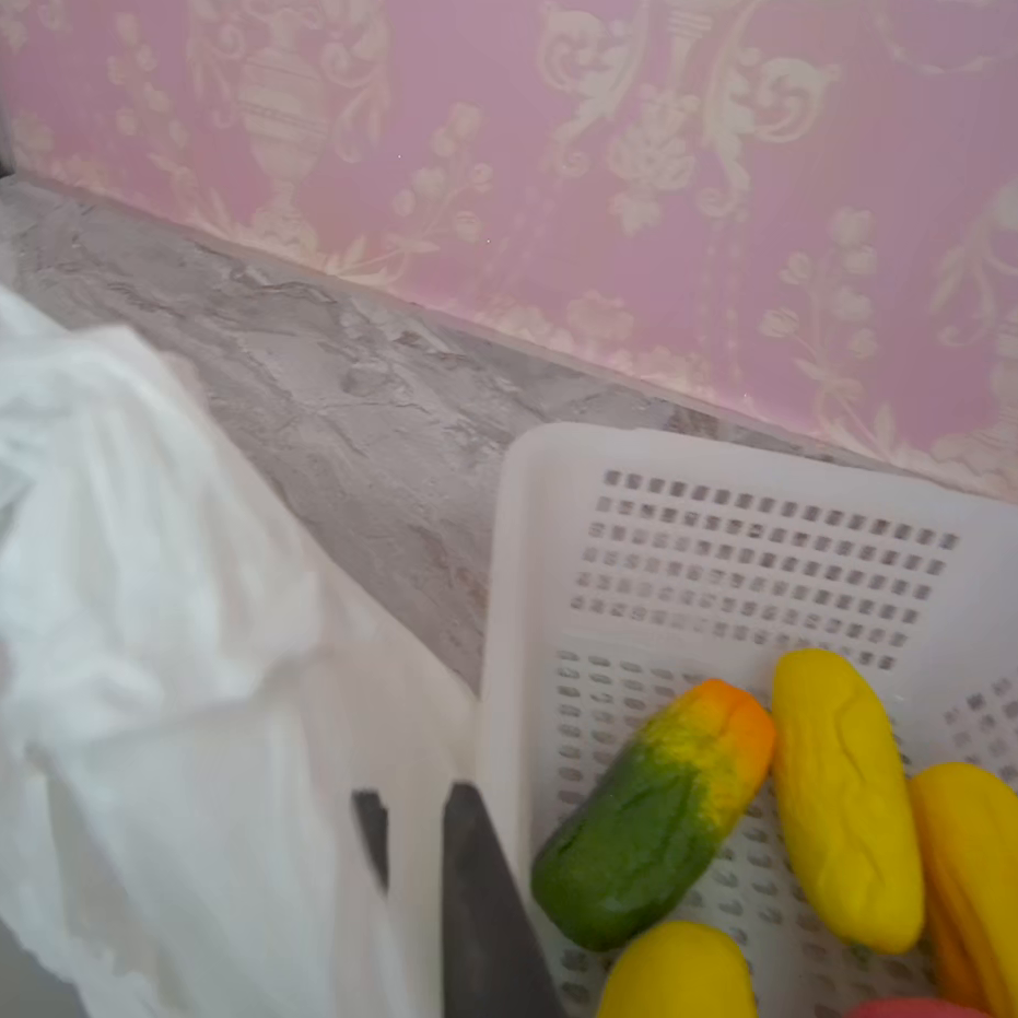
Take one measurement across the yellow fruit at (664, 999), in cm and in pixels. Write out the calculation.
Actual span ≈ 4.8 cm
Edge pixels: (600, 999), (755, 999)
Span in pixels = 755 - 600 = 155 px
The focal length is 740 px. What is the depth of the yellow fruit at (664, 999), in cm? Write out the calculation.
Distance = focal length * actual span / span in pixels = 740 * 4.8 / 155 = 22.9 cm
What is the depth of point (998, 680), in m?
0.335
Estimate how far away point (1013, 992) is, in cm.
24.4
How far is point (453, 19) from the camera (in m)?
0.494
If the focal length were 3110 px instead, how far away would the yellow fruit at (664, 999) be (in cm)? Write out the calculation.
Distance = focal length * actual span / span in pixels = 3110 * 4.8 / 155 = 96.3 cm
